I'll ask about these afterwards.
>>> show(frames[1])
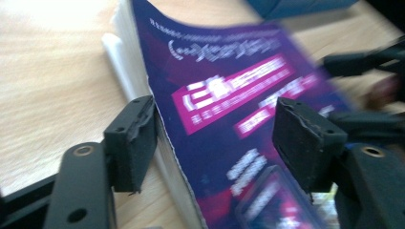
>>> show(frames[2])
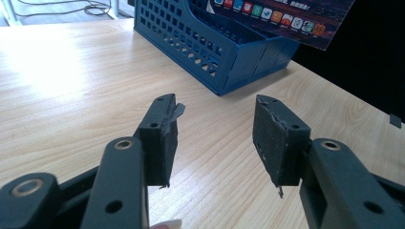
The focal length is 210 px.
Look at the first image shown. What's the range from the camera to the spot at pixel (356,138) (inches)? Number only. 4.5
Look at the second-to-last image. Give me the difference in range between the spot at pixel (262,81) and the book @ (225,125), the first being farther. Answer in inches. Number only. 1.4
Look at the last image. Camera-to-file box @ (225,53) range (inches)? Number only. 11.9
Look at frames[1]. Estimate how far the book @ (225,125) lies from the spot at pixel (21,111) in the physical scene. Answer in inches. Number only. 4.3
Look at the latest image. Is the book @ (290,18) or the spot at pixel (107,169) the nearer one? spot at pixel (107,169)
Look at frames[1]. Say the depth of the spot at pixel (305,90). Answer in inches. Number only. 7.1
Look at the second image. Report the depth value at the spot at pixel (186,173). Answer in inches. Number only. 8.6
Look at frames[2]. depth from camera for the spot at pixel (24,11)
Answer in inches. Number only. 60.9
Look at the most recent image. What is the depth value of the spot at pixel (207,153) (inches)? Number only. 9.7
